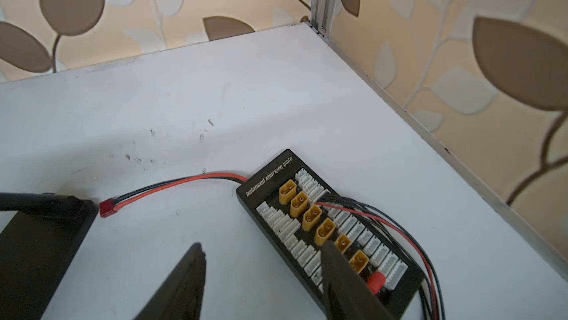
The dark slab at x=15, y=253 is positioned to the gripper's left.
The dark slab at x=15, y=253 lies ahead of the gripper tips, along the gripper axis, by 2.4 inches.
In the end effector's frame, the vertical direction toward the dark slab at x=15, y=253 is down.
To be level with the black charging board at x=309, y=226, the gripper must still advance 2.5 inches.
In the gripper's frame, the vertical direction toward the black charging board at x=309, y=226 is down.
